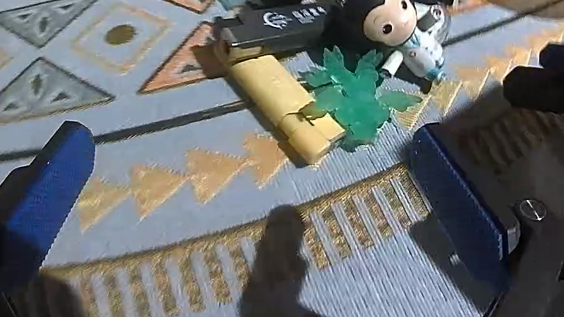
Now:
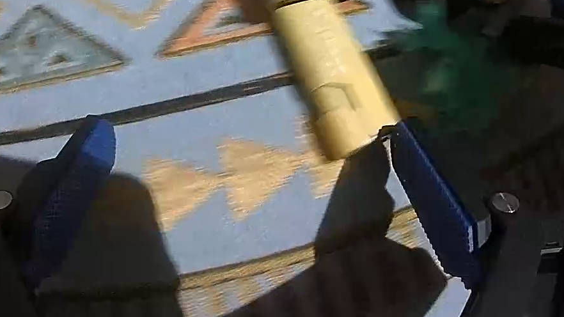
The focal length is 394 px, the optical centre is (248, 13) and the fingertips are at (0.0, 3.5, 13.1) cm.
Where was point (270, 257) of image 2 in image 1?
[226, 231]
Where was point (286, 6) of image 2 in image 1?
[236, 64]
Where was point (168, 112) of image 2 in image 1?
[146, 132]
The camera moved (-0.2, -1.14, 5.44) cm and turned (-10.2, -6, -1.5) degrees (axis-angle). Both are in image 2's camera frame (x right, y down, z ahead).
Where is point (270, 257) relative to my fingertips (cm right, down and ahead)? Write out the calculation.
Match in image 1: (226, 231)
Lens distortion: significant, but it mostly cancels in the depth
Corrected for the turn = (226, 231) rotated by (10.2, 6, 1.5) degrees = (263, 147)
Parallax in y = 147 - 257 = -110 px
Pixels from centre = 147 - 13 = 134 px
Depth = (focal length * move down - pixels from centre * move ahead) / parallax = (394 * (-1.14) - 134 * 5.44) / (-110) = (-449.16 - 728.96) / (-110) = -1178.12 / (-110) = 10.7 cm
Right of the camera ~ 0.7 cm
Down from the camera ~ 7.7 cm
From the fingertips = (right, down, depth) - fingertips = (0.7, 7.7, 10.7) - (0.0, 3.5, 13.1) = (0.7, 4.2, -2.4) cm
Between the fingers? no
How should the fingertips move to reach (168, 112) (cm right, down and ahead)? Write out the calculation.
Match in image 1: (146, 132)
Lens distortion: too large to triangulate
Depth by eye ~ 13.1 cm
Right of the camera ~ -2.8 cm
Down from the camera ~ 3.4 cm
From the fingertips = (right, down, depth) - fingertips = (-2.8, 3.4, 13.1) - (0.0, 3.5, 13.1) = (-2.8, -0.1, 0.0) cm
Between the fingers? maybe
